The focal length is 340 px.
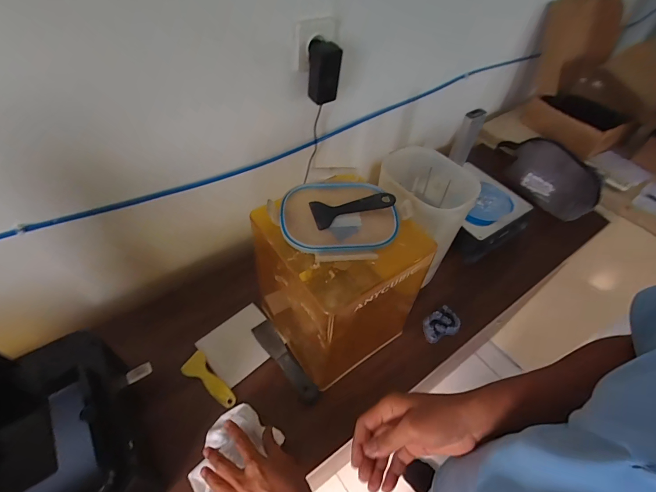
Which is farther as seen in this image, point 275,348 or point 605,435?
point 275,348

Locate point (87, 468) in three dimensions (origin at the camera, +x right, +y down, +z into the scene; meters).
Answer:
(-0.282, 0.260, 0.393)

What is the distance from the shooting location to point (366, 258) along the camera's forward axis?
455 mm

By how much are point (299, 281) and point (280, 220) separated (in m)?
0.097

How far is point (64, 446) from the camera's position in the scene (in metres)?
0.392

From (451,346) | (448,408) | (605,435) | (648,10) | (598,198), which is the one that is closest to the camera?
(605,435)

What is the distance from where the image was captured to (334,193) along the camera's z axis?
544 millimetres

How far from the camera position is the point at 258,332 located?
680 mm

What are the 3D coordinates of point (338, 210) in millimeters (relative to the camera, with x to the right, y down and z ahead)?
(16, -55, 517)

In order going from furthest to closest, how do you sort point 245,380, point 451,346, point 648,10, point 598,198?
point 648,10, point 598,198, point 451,346, point 245,380

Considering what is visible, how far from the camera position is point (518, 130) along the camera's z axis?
1109 mm

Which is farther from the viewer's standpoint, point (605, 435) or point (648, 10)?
point (648, 10)

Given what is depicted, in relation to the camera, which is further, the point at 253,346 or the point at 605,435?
the point at 253,346

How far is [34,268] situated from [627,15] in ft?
7.154

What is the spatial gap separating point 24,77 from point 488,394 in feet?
2.448

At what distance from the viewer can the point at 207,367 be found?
63.3 cm

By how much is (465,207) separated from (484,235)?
25.8 cm

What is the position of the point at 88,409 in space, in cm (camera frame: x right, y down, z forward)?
(-30.6, 20.9, 43.0)

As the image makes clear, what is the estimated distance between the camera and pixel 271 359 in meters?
0.653

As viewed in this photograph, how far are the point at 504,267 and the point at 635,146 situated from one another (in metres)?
0.741

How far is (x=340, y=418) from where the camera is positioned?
627 mm

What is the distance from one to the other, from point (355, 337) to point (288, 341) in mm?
135

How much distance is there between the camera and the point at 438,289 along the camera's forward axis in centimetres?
77.1
